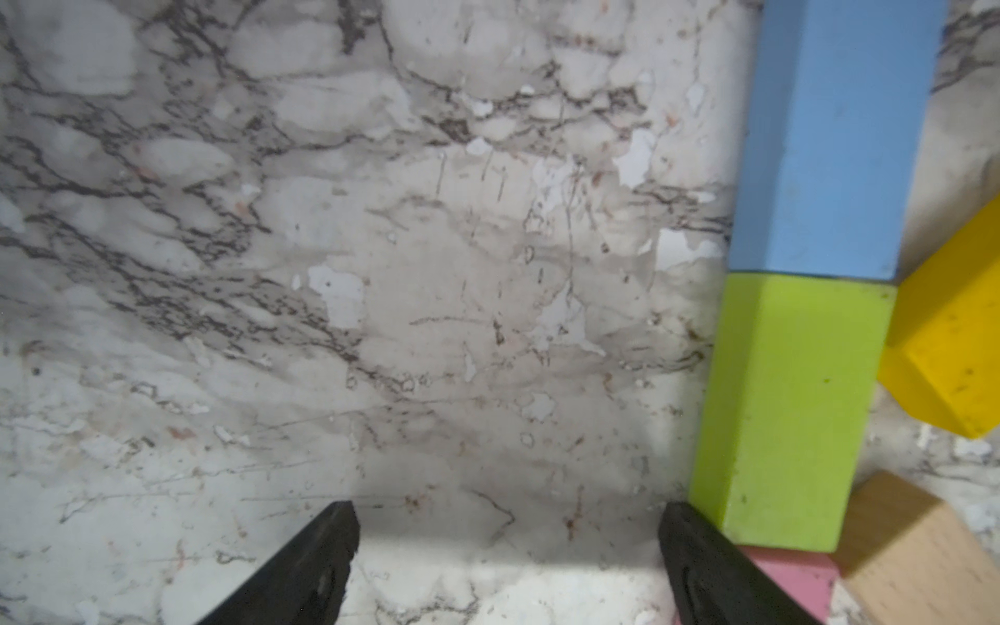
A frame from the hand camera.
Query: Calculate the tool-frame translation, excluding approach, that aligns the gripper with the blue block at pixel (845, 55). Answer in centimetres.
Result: 6.9 right, then 10.1 up
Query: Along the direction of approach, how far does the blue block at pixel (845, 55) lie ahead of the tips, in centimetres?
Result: 2.4
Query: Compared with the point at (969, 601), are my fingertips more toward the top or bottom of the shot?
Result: top
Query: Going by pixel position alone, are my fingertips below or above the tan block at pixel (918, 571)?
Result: above
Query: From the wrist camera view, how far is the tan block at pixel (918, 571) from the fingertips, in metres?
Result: 0.106
